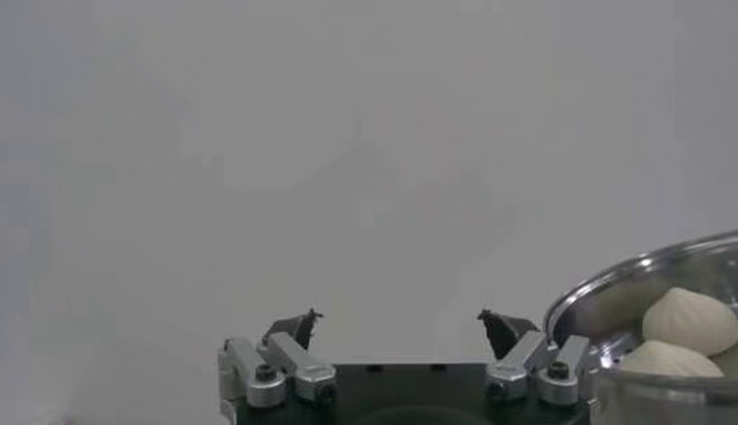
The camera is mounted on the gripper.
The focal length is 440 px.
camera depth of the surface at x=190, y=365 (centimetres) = 65.2
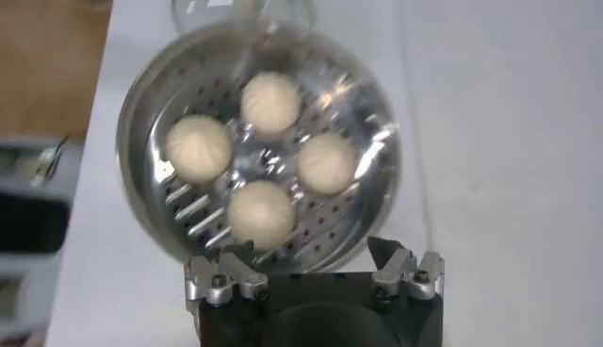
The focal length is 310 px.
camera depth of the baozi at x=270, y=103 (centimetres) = 36.7
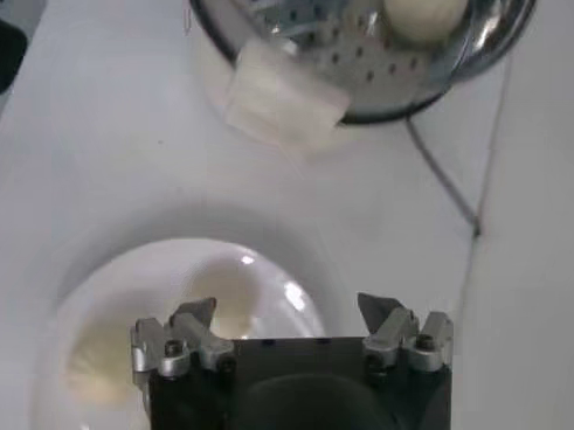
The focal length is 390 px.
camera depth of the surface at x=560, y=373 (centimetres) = 52.2
